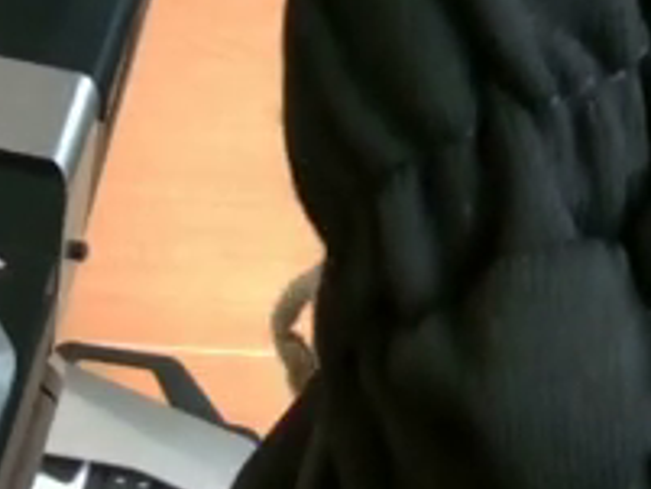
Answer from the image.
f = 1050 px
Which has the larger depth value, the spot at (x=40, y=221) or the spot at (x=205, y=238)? In this photo, of the spot at (x=40, y=221) and the spot at (x=205, y=238), the more distant one is the spot at (x=205, y=238).
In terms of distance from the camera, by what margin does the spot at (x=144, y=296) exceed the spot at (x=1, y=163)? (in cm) The difference in camera distance, the spot at (x=144, y=296) minus the spot at (x=1, y=163), is 92 centimeters.
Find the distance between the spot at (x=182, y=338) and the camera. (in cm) The spot at (x=182, y=338) sits 139 centimeters from the camera.
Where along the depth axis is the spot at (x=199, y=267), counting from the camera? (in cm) The spot at (x=199, y=267) has a depth from the camera of 144 centimeters.
